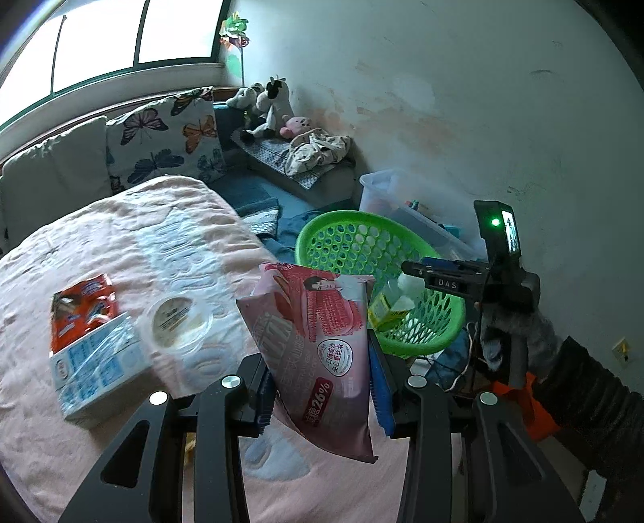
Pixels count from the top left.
Judge whether the bed at (133,225) lies more than 70 cm away from the camera. Answer in JSON.
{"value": false}
Judge whether the bottle at (393,308) lies more than 72 cm away from the camera. Answer in JSON.
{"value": false}
Judge whether the spot at pixel (132,244) lies more than 40 cm away from the camera. Answer in JSON.
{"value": false}
Judge whether the pink snack packet at (318,342) lies more than 4 cm away from the camera. Answer in JSON.
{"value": true}
Judge whether the spot at pixel (263,326) lies more than 4 cm away from the camera. Answer in JSON.
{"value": true}
